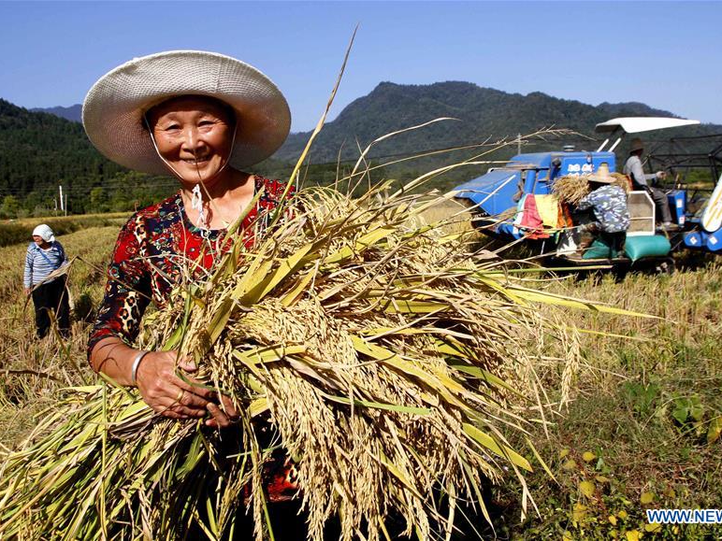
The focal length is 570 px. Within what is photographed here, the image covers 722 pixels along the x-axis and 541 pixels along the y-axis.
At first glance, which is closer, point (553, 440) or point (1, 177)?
point (553, 440)

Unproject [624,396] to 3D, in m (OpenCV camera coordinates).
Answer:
(1.58, 0.76, 3.36)

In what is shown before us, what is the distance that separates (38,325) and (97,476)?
19.0 ft

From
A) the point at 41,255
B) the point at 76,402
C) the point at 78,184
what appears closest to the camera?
the point at 76,402

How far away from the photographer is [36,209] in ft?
148

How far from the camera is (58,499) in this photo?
4.56ft

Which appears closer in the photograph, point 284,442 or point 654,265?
point 284,442

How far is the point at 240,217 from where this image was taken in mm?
1342

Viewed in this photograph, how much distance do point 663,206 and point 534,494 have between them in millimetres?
6014

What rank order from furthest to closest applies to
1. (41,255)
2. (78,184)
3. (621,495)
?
(78,184) → (41,255) → (621,495)

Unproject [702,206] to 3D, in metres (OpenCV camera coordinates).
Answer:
(4.74, -0.89, 7.74)

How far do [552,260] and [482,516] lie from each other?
494 centimetres

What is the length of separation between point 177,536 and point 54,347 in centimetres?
285

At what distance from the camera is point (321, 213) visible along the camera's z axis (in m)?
1.57

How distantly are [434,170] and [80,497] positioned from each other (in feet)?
3.99

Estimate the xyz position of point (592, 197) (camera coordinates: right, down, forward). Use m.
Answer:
(2.70, -0.85, 6.54)

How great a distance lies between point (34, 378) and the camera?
163 inches

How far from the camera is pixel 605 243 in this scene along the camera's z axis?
6.72 metres

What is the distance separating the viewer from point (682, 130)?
53.0m

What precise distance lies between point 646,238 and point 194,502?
22.1 ft

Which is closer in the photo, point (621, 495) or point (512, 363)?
point (512, 363)

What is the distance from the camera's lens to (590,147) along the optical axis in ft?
40.1

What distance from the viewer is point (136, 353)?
1393 millimetres
